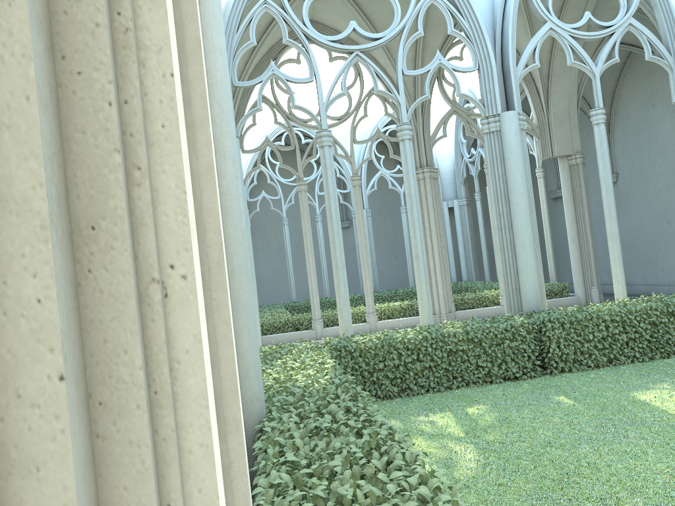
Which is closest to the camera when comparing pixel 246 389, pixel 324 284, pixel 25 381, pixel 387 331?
pixel 25 381

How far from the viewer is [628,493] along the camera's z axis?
4156 millimetres

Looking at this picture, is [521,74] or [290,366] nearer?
[290,366]

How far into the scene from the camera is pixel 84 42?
404 millimetres

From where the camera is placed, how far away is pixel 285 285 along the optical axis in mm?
26046

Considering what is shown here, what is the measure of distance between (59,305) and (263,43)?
13081 millimetres

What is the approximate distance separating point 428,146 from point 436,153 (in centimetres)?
957

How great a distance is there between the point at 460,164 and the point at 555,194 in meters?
4.22

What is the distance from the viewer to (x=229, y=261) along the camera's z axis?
412 centimetres

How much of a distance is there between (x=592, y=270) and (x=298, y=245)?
14421mm

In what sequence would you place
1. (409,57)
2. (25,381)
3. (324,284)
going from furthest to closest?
(324,284), (409,57), (25,381)

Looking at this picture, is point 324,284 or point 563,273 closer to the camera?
point 324,284

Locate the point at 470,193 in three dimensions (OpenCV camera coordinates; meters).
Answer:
(6.26, -2.80, 27.42)

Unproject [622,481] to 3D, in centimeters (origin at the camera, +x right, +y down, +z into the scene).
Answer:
(212, 170, 435)

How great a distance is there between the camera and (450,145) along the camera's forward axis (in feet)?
77.3

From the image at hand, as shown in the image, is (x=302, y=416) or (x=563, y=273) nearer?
(x=302, y=416)

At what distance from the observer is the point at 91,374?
40 cm

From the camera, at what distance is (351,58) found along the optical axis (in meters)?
9.07

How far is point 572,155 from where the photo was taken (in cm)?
1433

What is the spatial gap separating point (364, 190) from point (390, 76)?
342 inches

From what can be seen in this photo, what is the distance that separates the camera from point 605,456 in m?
4.94

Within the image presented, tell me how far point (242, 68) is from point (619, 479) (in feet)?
36.4

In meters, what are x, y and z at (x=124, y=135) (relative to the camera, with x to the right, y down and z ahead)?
(-0.15, -0.08, 0.42)
